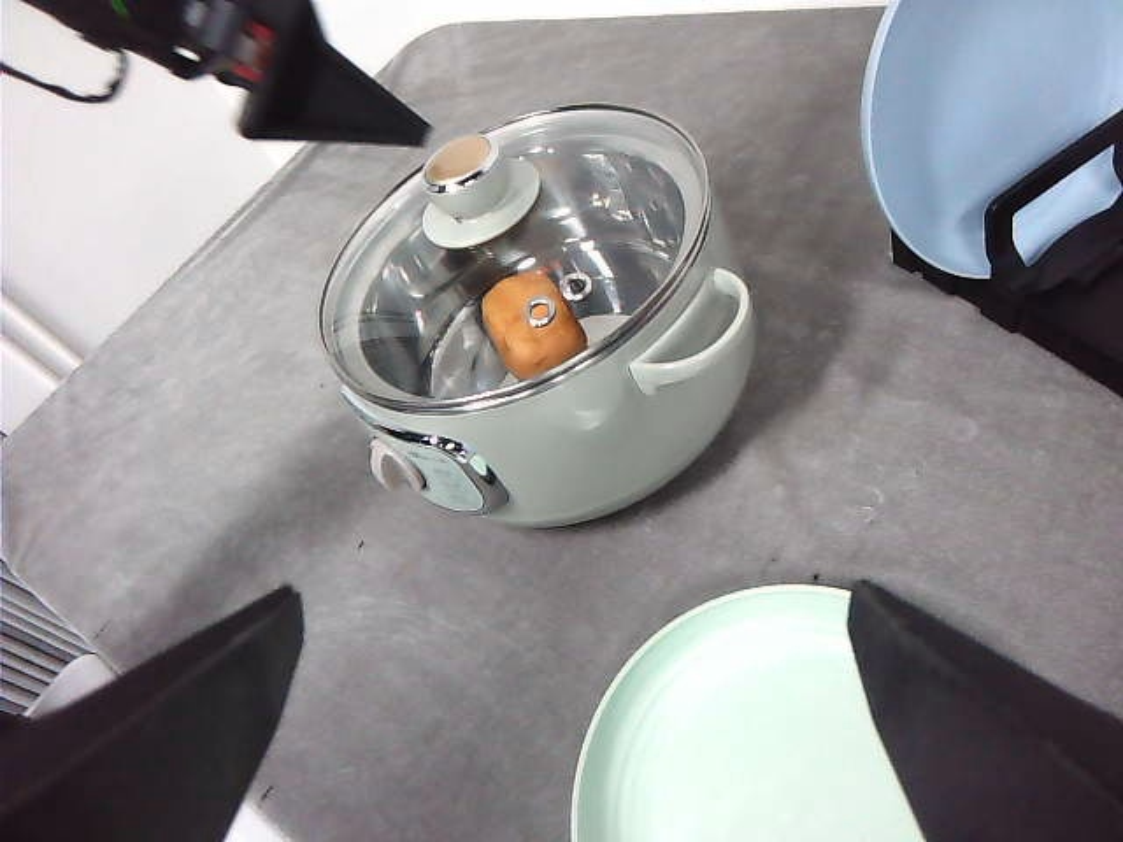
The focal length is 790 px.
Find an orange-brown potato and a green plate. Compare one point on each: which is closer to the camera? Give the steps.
Orange-brown potato: at (532, 349), depth: about 46.2 cm
Green plate: at (730, 732), depth: about 37.6 cm
Depths: 37.6 < 46.2
Closer: green plate
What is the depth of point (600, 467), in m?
0.42
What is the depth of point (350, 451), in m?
0.60
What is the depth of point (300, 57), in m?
0.36
